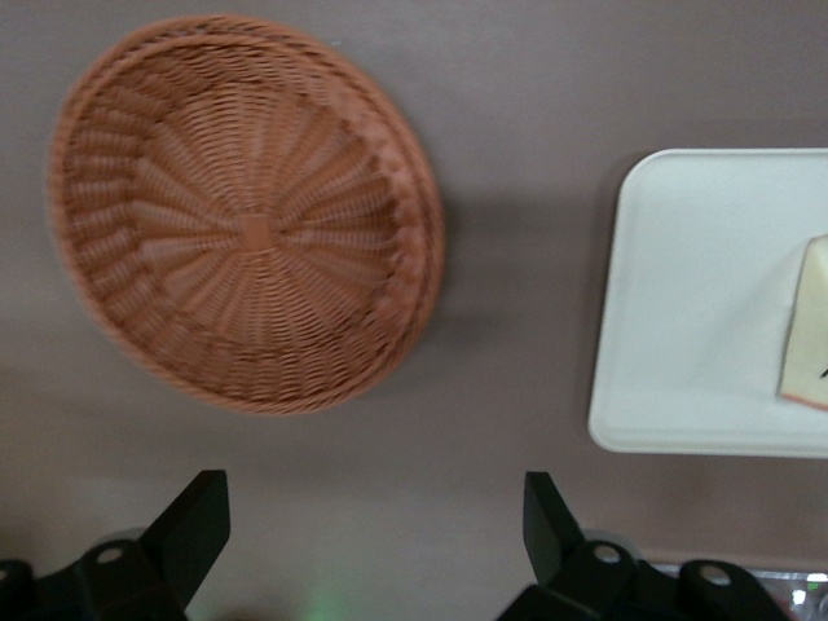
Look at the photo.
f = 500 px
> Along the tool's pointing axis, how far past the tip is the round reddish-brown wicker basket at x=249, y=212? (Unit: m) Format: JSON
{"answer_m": 0.253}
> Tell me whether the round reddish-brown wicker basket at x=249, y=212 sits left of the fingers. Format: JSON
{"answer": true}
